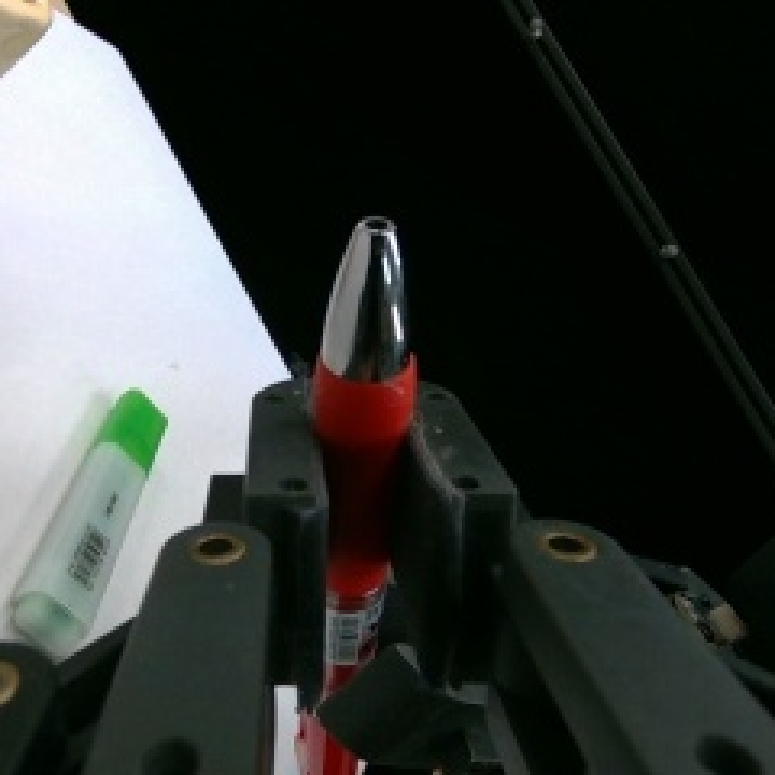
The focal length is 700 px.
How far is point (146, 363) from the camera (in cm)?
35.5
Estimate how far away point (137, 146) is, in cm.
48.8
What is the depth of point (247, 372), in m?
0.456
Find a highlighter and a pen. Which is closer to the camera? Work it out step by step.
Highlighter: pixel (59, 589), depth ≈ 21.2 cm
Pen: pixel (363, 369), depth ≈ 8.9 cm
Compare the depths: 8.9 < 21.2
Closer: pen
